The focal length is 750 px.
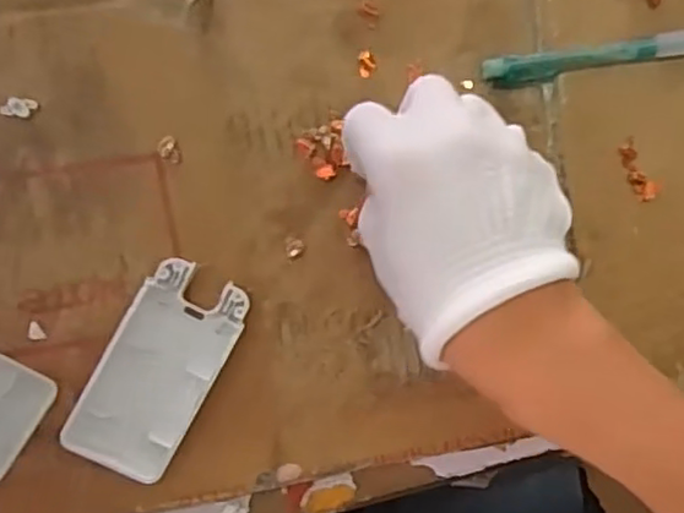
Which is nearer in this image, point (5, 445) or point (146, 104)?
point (5, 445)

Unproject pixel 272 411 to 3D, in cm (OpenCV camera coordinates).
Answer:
(-3.0, 7.4, 36.2)

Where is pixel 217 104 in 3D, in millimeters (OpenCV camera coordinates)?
(-52, -66, 358)

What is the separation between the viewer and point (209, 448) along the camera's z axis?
0.363 meters

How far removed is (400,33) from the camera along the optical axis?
1.171 feet

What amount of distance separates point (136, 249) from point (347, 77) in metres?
0.123

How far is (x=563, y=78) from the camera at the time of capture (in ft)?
1.178

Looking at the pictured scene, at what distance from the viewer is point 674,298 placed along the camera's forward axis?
358 millimetres

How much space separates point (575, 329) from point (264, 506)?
18.3 centimetres

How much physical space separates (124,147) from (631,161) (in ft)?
0.772

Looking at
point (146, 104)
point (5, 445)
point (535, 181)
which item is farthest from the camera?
point (146, 104)

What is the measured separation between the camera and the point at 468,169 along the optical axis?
0.269m

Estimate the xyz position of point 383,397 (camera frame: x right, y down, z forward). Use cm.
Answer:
(2.1, 6.9, 36.3)

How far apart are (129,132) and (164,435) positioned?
0.135 m

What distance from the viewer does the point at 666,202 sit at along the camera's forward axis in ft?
1.165

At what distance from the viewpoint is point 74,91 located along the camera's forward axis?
0.362m

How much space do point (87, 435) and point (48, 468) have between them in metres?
0.026

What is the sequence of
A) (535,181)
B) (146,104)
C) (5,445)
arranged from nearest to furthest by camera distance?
(535,181), (5,445), (146,104)

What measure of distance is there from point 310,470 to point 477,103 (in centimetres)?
18.7

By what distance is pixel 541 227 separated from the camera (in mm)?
279

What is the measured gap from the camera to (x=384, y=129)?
0.292 metres

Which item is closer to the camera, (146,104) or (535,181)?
(535,181)
